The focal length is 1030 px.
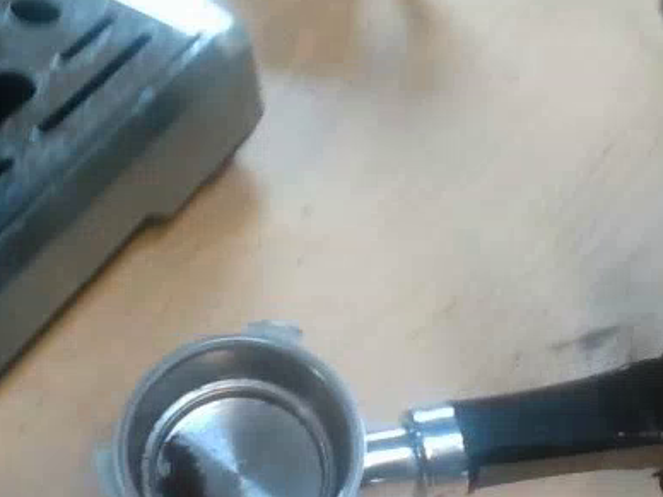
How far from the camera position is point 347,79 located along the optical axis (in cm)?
46.9

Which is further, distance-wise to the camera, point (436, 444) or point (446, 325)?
point (446, 325)

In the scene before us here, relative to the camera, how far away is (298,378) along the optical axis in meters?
0.28

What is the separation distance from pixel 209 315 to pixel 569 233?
15.6cm

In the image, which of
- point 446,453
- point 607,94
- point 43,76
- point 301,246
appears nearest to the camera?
point 446,453

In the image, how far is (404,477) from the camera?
0.28 metres

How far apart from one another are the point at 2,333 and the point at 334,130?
0.18 m

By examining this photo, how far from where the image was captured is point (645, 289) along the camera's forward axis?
414mm

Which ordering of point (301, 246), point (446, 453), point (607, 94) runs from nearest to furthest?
point (446, 453) < point (301, 246) < point (607, 94)

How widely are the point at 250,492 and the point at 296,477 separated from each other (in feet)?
0.04

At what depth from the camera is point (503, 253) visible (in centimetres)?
41.5

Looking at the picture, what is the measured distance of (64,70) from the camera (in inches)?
14.25

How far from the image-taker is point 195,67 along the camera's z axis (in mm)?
376

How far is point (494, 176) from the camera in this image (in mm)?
443

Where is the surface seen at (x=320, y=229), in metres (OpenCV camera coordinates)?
(-0.004, -0.007, 0.409)

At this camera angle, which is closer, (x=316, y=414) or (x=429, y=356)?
(x=316, y=414)

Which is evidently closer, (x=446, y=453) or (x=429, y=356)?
(x=446, y=453)

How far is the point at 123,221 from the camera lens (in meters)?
0.36

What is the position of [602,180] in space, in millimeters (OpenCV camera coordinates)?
(117, -30, 451)

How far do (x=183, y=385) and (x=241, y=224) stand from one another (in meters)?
0.13

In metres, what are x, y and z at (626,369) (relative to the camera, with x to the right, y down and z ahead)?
(0.085, 0.035, 0.300)

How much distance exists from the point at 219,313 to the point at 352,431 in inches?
4.85

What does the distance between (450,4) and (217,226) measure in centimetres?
19.0
